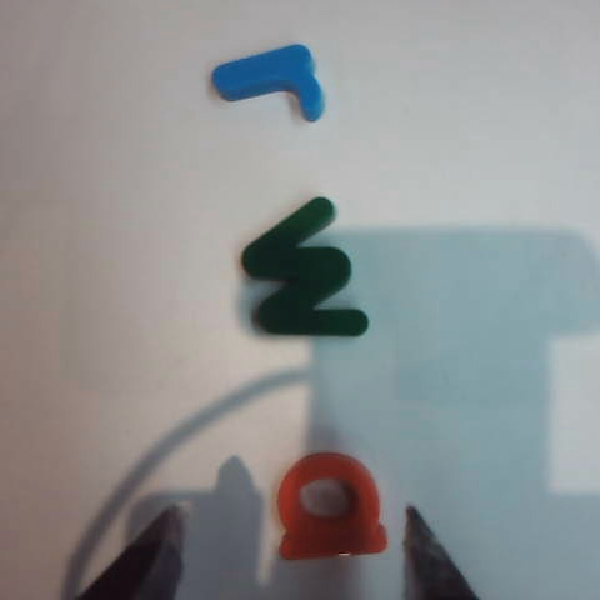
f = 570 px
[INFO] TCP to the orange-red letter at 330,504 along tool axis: 23 millimeters.
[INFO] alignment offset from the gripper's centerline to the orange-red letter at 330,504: Right by 5 millimeters / down by 24 millimeters.
